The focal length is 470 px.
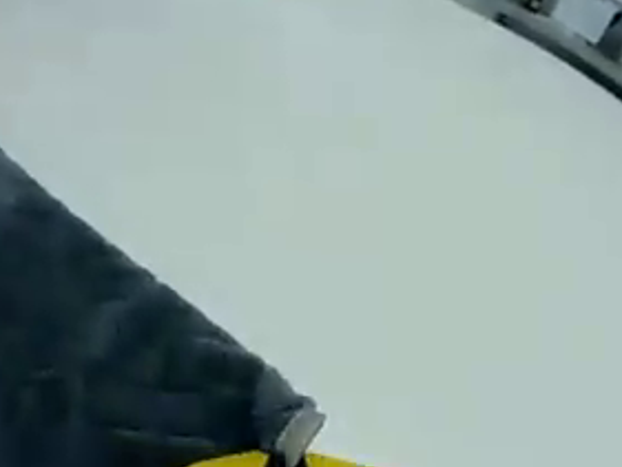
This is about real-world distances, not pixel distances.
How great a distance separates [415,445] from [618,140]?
0.568m

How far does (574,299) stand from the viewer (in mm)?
228

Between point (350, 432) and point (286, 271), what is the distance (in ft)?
0.227

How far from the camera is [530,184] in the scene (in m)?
0.310

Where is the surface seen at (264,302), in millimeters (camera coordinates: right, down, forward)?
(-17, 25, 169)

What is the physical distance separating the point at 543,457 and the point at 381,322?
0.086 m

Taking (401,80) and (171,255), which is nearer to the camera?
(171,255)

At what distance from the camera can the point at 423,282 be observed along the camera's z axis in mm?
202

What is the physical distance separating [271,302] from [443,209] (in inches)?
4.87

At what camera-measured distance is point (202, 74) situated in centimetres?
28.7

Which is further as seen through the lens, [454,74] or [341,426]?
[454,74]

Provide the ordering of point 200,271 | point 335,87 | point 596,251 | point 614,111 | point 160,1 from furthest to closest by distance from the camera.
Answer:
point 614,111 > point 160,1 > point 335,87 > point 596,251 > point 200,271

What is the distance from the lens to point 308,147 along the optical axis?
0.254 meters

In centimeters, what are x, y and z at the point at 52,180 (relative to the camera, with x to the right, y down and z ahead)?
(-11.2, -2.4, 18.1)

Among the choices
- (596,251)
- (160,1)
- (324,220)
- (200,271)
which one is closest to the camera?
(200,271)

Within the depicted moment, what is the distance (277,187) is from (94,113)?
0.107 m

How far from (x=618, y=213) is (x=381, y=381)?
1.002ft

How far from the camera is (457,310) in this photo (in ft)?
0.642

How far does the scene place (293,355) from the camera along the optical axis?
0.156 m

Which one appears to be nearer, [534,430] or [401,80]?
[534,430]

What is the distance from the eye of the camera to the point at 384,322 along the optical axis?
0.179 metres

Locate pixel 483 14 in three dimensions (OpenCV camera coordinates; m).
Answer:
(0.949, -1.180, 2.225)

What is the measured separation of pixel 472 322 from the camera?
0.193m
